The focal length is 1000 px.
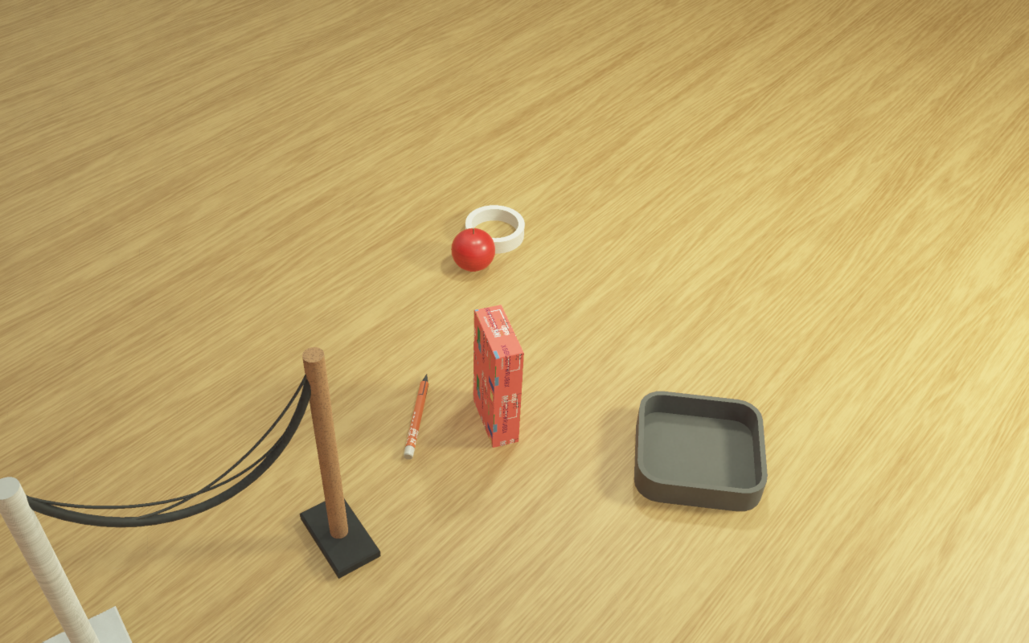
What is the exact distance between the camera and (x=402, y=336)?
4.780 feet

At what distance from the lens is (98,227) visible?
1610 mm

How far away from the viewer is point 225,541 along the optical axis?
1197mm

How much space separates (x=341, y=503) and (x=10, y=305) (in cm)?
67.6

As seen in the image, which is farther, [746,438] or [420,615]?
[746,438]

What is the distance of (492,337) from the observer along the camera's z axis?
122.3 cm

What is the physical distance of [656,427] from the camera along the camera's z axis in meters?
1.346

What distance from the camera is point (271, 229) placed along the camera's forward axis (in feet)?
5.325

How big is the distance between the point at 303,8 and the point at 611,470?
4.484 feet

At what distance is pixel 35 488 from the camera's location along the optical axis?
124.2 cm

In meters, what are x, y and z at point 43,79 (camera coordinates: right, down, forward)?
(-0.905, -0.466, 1.927)

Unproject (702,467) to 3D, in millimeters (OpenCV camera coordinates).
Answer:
(243, 189, 1299)

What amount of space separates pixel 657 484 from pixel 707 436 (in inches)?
5.44

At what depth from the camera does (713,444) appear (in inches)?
52.29

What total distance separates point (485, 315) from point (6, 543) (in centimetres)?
62.8

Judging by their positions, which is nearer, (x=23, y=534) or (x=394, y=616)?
(x=23, y=534)

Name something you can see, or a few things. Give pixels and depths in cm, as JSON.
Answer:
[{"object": "marker", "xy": [416, 419], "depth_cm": 132.9}]
